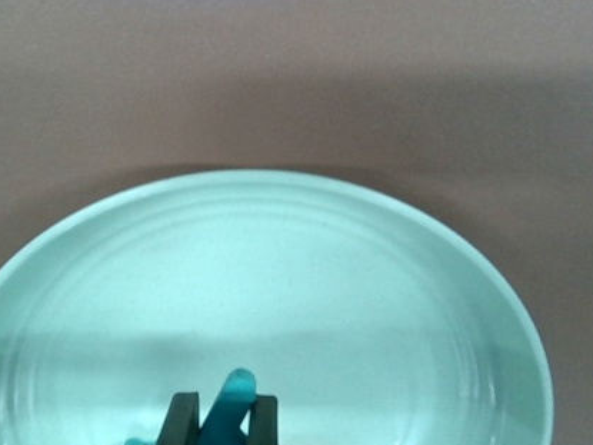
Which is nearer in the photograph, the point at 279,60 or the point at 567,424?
the point at 279,60

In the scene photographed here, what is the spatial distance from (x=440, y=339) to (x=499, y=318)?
0.074ft

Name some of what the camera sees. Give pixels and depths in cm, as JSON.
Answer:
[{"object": "small teal foam letter", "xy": [226, 418], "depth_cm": 14.7}]

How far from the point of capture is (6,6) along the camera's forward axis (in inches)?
5.85

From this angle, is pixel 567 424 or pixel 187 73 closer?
pixel 187 73

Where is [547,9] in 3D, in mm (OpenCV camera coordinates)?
(71, -60, 161)

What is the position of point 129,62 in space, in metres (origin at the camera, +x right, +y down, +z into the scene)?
(-0.048, -0.046, 0.156)

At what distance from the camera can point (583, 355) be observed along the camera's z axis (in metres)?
0.205

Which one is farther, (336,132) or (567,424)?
(567,424)

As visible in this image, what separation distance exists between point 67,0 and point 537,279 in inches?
6.75

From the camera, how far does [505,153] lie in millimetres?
175

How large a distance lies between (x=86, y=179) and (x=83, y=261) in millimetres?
26

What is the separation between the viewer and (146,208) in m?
0.154

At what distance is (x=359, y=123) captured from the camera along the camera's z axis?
0.168 meters

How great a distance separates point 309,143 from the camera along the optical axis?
169 mm

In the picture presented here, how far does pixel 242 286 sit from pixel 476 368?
8.4cm

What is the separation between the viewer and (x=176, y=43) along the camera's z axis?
0.511 ft

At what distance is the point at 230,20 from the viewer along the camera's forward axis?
15.5 cm
